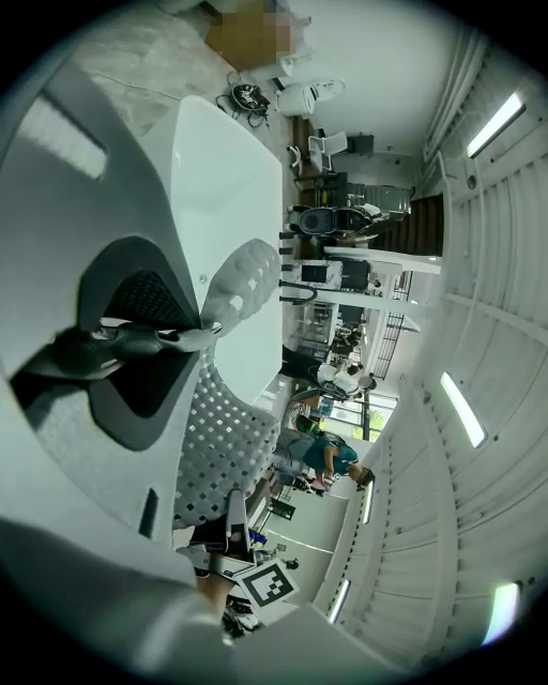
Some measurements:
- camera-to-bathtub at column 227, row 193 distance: 0.47 m
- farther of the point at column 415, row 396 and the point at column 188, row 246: the point at column 415, row 396
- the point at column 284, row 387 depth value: 3.44 m
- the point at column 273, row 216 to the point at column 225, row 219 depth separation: 0.26 m
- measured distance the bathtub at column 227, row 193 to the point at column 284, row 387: 3.40 m
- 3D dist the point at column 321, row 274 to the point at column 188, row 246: 2.34 m
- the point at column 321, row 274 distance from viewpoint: 2.41 m
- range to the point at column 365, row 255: 2.65 m
